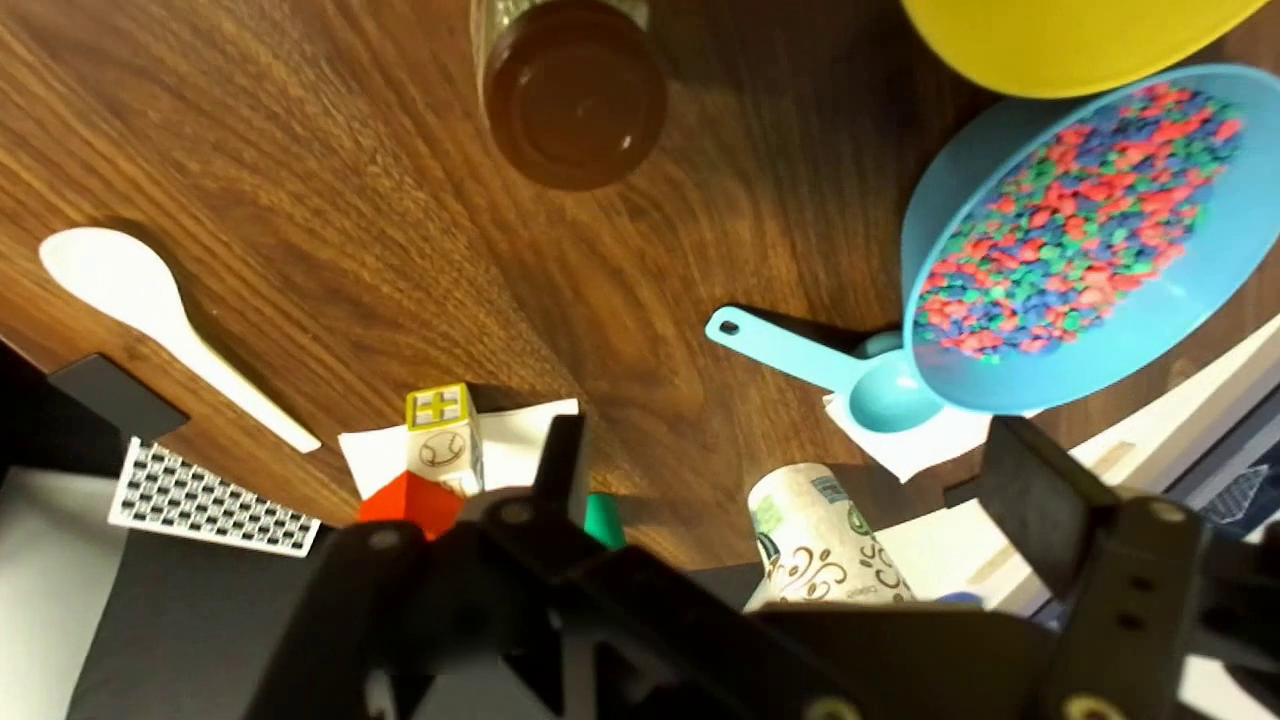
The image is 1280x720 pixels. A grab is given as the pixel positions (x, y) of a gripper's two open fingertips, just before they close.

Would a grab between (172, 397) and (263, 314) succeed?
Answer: Yes

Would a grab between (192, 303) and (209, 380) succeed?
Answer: No

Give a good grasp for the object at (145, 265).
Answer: [[160, 357], [232, 317]]

